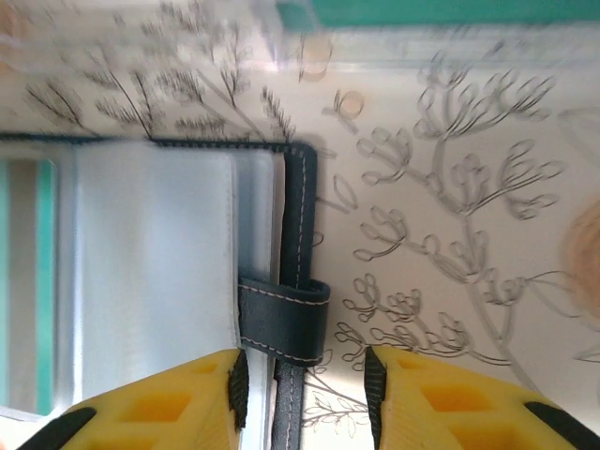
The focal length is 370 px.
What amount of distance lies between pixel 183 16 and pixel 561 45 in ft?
0.365

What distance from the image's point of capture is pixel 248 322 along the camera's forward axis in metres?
0.104

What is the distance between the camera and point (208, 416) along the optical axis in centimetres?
6.0

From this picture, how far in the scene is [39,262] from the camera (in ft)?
0.394

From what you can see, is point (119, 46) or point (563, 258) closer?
point (563, 258)

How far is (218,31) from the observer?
11.5cm

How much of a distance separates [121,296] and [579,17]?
0.150 meters

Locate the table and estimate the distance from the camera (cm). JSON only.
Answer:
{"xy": [450, 234], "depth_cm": 10.5}

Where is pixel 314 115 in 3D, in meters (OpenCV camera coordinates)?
(0.004, -0.033, 0.111)

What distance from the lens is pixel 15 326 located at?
0.124 metres

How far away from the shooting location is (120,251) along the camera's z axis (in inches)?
4.46

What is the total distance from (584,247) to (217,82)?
11.8cm

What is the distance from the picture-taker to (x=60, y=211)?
0.118 metres

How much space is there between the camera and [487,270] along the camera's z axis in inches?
4.09

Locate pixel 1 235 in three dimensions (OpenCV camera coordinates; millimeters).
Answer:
(-102, 4, 123)

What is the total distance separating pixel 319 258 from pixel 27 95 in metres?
0.121
